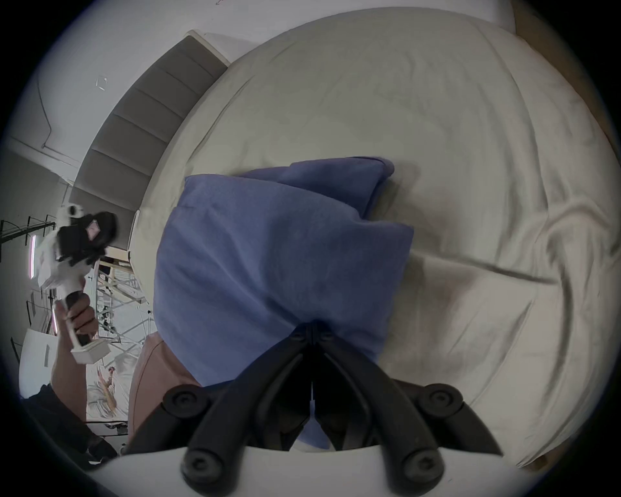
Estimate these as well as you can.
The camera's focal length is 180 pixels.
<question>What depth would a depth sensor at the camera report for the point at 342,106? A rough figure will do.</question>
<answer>~14 centimeters.</answer>
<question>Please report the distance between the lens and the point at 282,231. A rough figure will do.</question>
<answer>~11 centimeters.</answer>
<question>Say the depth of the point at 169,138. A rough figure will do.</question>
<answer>~56 centimeters.</answer>
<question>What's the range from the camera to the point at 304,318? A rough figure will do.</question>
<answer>~10 centimeters.</answer>
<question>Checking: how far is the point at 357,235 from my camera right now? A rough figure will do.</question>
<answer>~10 centimeters.</answer>
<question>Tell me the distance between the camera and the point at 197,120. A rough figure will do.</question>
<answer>~39 centimeters.</answer>
